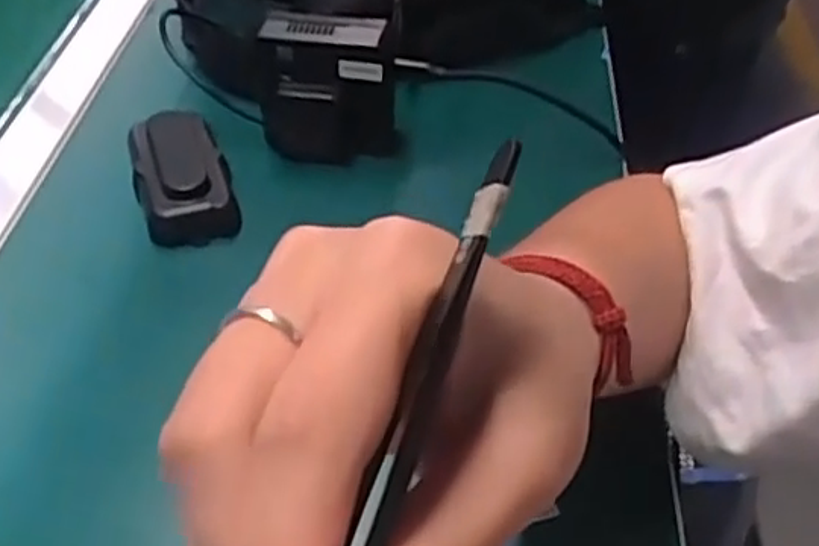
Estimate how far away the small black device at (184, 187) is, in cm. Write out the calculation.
Edge pixels: (164, 110), (199, 246)
Real span ≈ 8.1 cm
Span in pixels = √((199 − 164)² + (246 − 110)²) = 140 px
Focal length ≈ 890 px
Depth = focal length × real span ÷ span in pixels = 890 × 8.1 ÷ 140 = 51.5 cm
